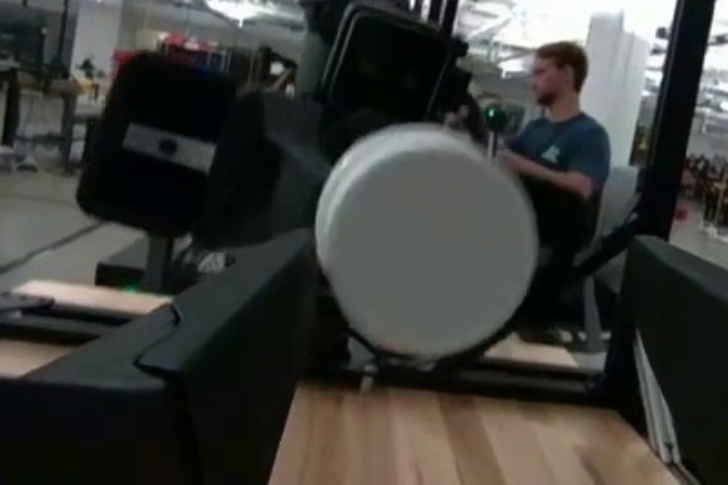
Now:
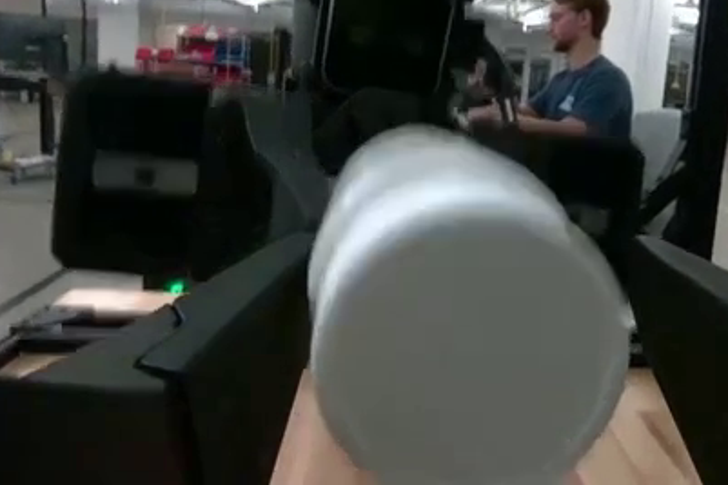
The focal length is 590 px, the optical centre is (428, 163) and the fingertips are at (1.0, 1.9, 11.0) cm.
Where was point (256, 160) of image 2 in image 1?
[267, 149]
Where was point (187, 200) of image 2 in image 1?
[203, 174]
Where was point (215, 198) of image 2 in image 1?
[227, 178]
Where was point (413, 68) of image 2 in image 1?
[405, 97]
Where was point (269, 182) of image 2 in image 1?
[277, 167]
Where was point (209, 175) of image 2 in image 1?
[224, 157]
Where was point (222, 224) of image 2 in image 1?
[231, 195]
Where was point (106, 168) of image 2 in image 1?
[135, 136]
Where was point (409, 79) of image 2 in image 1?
[401, 106]
